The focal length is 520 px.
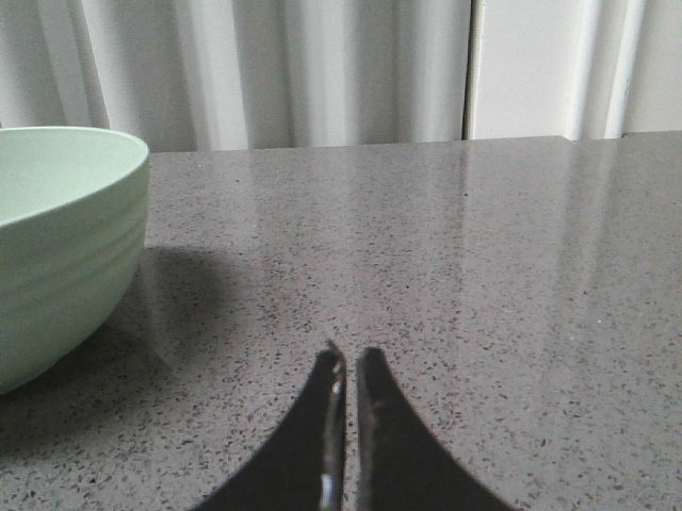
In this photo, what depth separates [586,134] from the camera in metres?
0.639

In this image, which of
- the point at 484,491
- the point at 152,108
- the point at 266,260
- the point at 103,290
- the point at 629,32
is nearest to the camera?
the point at 484,491

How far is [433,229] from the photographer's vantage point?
0.405 meters

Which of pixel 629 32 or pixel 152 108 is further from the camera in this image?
pixel 152 108

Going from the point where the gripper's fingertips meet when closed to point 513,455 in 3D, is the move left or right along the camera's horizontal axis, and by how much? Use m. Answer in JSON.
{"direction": "right", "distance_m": 0.064}

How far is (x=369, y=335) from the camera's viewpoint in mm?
278

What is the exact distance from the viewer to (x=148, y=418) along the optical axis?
22.7 centimetres

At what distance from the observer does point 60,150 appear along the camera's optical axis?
0.321 metres

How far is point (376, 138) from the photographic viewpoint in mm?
675

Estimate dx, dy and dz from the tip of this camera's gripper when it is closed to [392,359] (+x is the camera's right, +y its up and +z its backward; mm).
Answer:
(23, -25, -142)

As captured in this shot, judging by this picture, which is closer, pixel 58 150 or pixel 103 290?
pixel 103 290

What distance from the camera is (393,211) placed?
0.444m

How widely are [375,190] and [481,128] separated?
9.17 inches

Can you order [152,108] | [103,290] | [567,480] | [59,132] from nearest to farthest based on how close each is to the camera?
[567,480]
[103,290]
[59,132]
[152,108]

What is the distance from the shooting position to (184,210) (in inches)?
18.14

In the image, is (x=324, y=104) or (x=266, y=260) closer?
(x=266, y=260)

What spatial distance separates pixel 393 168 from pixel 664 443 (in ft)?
1.291

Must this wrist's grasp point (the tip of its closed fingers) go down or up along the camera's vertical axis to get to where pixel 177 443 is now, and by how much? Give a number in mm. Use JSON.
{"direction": "down", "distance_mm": 49}

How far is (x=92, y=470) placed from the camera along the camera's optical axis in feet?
0.666

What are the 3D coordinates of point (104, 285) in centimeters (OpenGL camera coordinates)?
(-10.5, -1.8, -22.8)

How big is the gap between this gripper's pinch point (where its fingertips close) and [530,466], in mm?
118

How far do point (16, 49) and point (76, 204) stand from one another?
0.547 m

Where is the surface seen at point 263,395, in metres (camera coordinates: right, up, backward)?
(-0.037, -0.069, -0.238)

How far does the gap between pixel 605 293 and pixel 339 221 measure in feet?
0.662

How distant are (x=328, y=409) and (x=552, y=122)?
63.9 cm

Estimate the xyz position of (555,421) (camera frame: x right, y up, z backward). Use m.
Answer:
(0.087, -0.073, -0.219)
